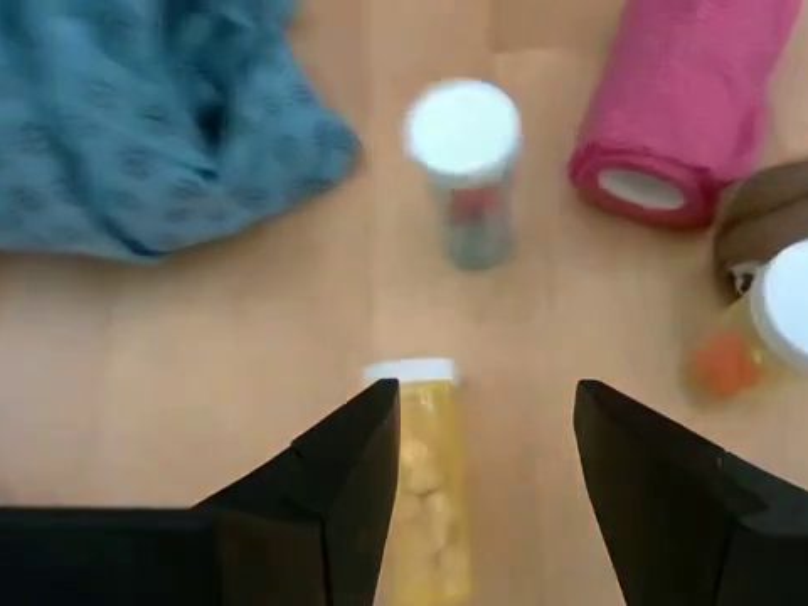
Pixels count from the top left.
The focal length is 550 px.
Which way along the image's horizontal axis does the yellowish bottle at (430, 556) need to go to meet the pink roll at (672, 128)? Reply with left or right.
right
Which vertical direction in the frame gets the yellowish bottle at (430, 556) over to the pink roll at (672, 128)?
up
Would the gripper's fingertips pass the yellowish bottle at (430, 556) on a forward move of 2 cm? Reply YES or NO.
NO.
